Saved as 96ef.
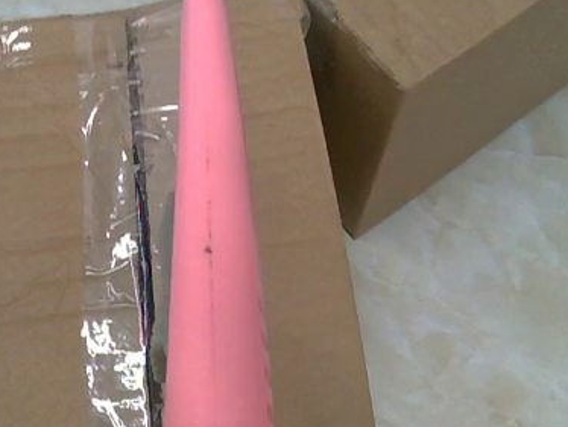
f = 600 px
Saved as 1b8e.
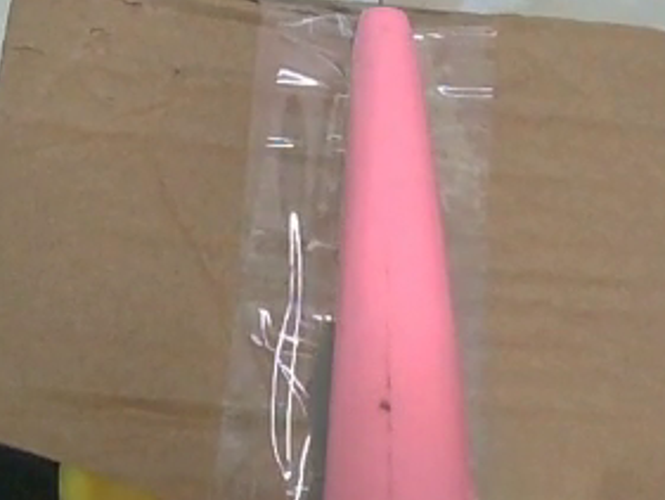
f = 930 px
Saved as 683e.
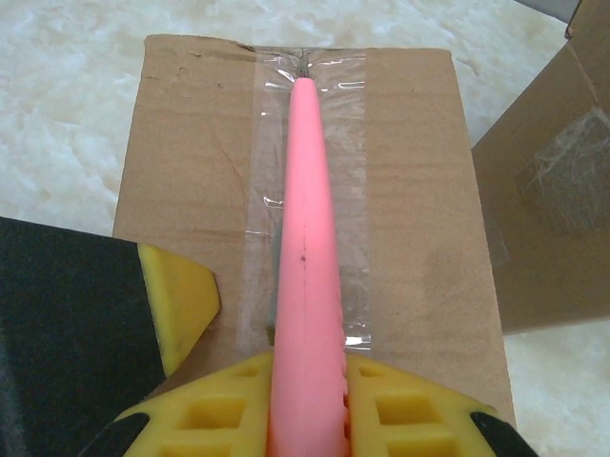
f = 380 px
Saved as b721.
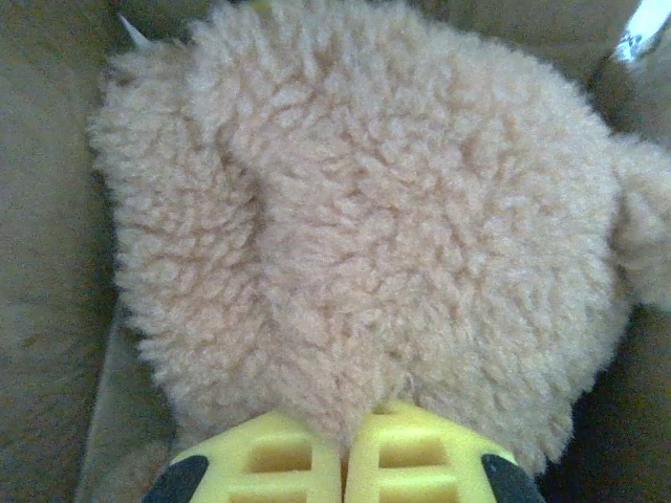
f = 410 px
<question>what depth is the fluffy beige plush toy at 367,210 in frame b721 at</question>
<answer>About 7.0cm.</answer>
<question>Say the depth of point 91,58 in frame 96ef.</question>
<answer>About 23.3cm.</answer>
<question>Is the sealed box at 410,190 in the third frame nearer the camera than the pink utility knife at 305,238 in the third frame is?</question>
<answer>No.</answer>
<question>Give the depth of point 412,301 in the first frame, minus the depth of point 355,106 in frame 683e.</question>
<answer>22.1cm.</answer>
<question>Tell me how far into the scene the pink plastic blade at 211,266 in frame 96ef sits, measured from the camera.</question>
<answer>About 8.1cm.</answer>
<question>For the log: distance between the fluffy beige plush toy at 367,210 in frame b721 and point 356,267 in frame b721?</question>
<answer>About 1.0cm.</answer>
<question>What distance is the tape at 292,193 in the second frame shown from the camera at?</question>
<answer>About 17.4cm.</answer>
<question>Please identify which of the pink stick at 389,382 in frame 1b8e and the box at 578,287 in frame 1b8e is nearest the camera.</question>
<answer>The pink stick.</answer>
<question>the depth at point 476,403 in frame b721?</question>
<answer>About 8.1cm.</answer>
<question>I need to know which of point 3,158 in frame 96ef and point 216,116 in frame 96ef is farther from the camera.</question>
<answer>Point 3,158 in frame 96ef.</answer>
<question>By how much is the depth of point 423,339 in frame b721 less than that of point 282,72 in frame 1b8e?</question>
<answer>10.9cm.</answer>
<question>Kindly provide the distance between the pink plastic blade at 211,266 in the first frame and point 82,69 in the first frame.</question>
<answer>About 17.8cm.</answer>
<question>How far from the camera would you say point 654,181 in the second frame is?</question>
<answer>About 18.4cm.</answer>
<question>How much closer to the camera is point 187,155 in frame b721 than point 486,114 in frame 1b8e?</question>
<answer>10.7cm.</answer>
